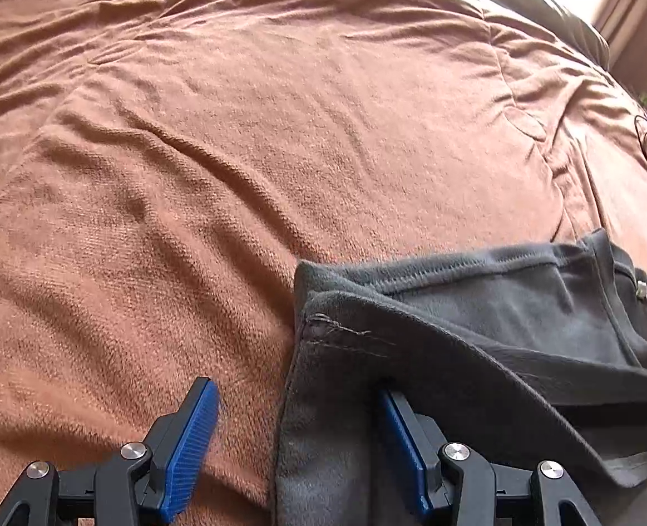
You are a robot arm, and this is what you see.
the gray shirt at x=540, y=354 or point x=396, y=6 nearer to camera
Answer in JSON.
Answer: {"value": "gray shirt at x=540, y=354"}
Which one is deeper in the image, the brown blanket at x=178, y=160 or point x=68, y=228? Answer in JSON.
Answer: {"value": "brown blanket at x=178, y=160"}
How much distance separates the camera from point x=345, y=198 (millimeters)? Answer in JSON.
Answer: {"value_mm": 170}
hey which is further back, point x=549, y=325 or point x=299, y=293
Answer in JSON.
Answer: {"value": "point x=549, y=325"}
Tell me how far into the scene point x=534, y=101 sits, measured from the camera. [millimeters] Answer in JSON.
Answer: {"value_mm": 317}
how far away is point x=561, y=436 from the camera in this shot
[millimeters] Answer in JSON.
Answer: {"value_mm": 95}
Report the point-to-point distance between the brown blanket at x=178, y=160 and the gray shirt at x=540, y=354. [millimeters] Answer in JSON.
Answer: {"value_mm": 191}
